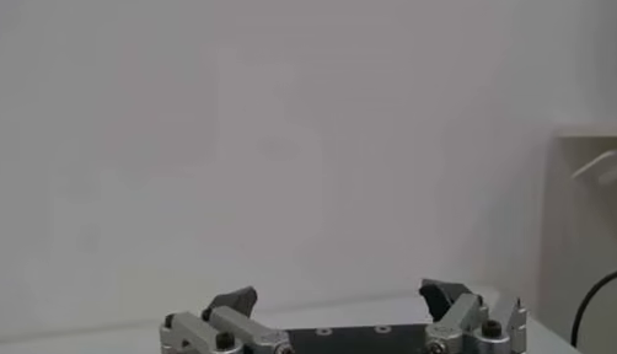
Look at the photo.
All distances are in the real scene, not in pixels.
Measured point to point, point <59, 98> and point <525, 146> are 63cm apart.
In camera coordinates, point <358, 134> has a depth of 56cm.
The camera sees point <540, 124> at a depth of 56cm.
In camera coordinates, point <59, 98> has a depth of 54cm.
